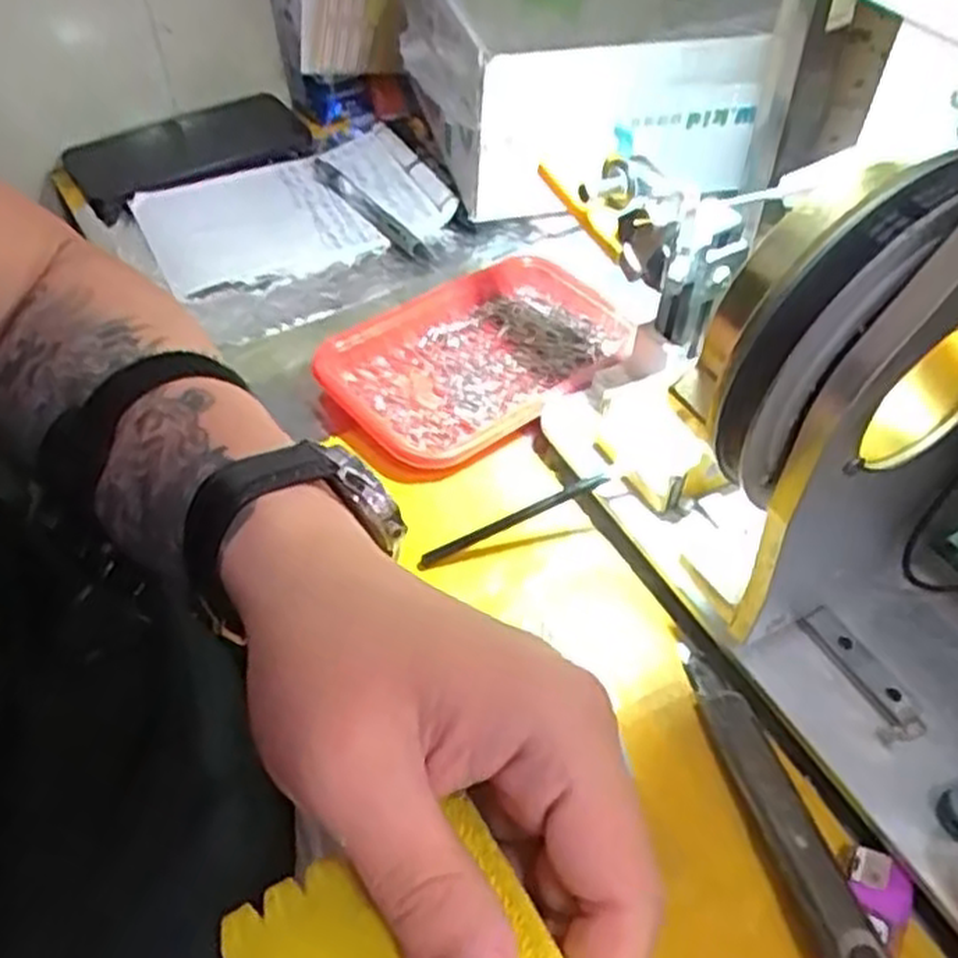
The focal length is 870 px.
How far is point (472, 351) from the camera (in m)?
0.467
